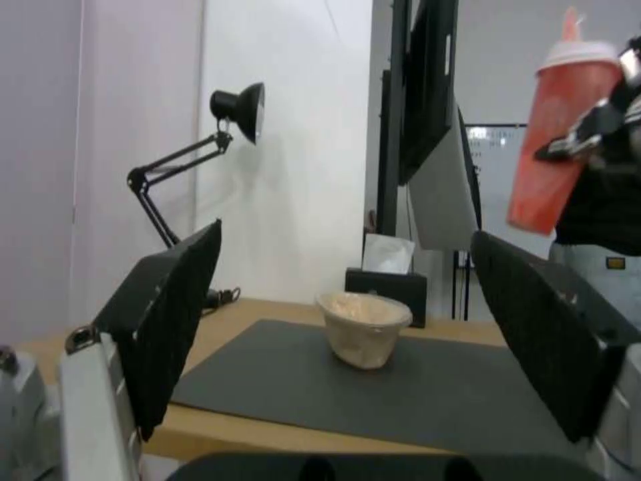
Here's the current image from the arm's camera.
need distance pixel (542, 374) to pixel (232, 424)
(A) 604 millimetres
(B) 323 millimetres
B
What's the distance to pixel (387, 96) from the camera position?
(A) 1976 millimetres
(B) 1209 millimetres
B
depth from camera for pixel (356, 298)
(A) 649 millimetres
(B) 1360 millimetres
A
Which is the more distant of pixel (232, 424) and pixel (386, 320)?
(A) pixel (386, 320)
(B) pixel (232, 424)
A
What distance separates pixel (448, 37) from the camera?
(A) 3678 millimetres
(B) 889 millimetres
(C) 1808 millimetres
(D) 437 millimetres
B
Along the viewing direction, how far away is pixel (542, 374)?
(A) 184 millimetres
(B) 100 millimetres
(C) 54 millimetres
B
